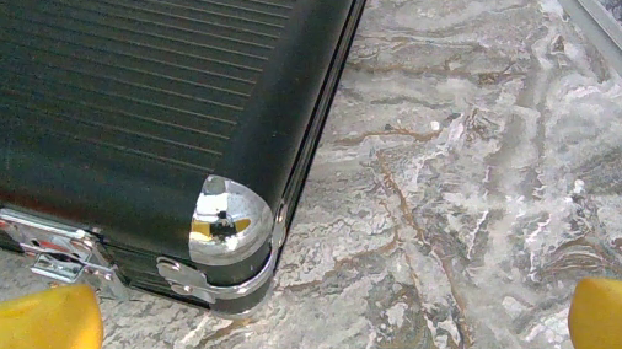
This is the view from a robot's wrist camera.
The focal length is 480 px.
Work out where to send the fingers, relative to themselves, to reach the case at (122,14). Give it in inches. Use a full sentence. Answer: To touch the case at (122,14), the robot must shift its gripper 3 inches left, 2 inches up and 3 inches forward.
